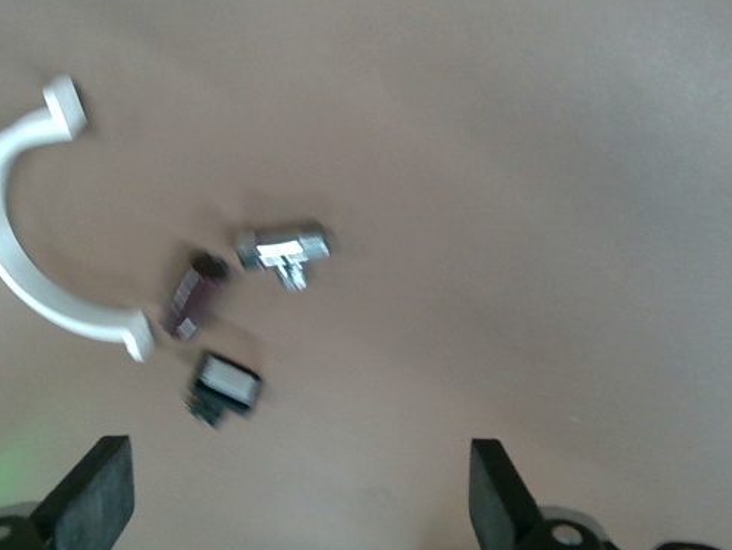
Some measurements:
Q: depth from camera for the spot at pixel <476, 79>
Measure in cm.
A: 32.8 cm
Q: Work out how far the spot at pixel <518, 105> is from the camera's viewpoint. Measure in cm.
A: 33.5 cm
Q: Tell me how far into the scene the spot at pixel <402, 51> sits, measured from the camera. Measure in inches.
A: 12.6 in
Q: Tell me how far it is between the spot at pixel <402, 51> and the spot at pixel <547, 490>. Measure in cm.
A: 39.2 cm
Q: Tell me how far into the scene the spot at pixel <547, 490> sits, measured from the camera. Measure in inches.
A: 20.1 in
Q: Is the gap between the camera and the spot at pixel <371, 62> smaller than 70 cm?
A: yes
